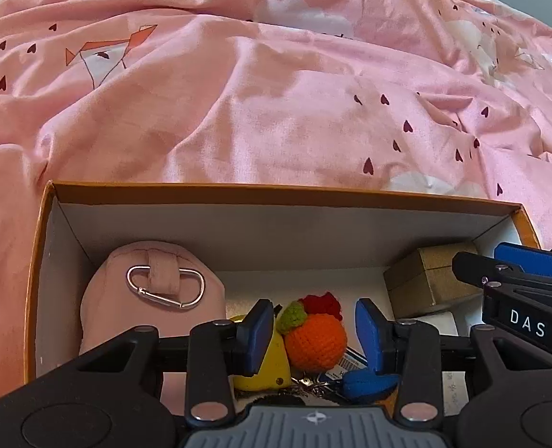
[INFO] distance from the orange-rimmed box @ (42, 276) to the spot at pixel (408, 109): 0.35 m
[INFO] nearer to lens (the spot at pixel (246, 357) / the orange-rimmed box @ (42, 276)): the spot at pixel (246, 357)
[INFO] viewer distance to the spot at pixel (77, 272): 0.19 m
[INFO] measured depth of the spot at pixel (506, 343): 0.08 m
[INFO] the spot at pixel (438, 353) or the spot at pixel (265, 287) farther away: the spot at pixel (265, 287)
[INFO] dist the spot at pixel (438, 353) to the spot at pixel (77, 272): 0.19 m
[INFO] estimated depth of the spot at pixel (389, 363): 0.10 m
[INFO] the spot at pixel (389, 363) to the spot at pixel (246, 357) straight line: 0.04 m
